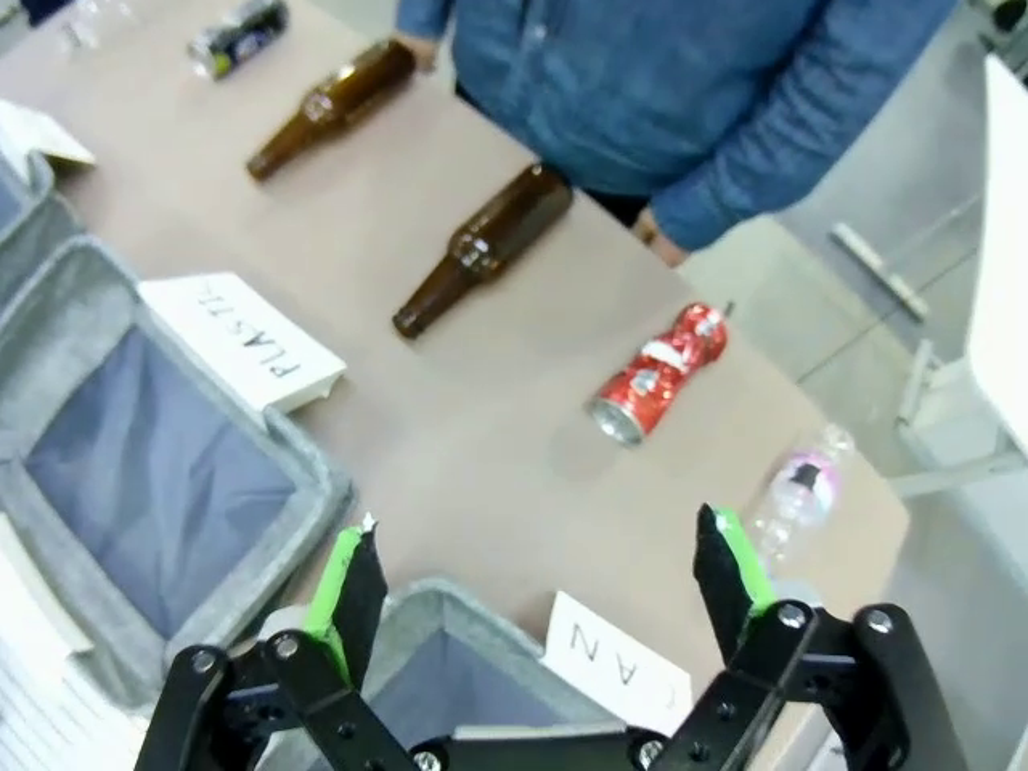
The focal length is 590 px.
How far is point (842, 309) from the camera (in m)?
1.885
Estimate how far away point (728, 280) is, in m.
1.798
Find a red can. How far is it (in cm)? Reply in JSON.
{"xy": [660, 373], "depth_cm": 44.9}
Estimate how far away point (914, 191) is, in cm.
153.8
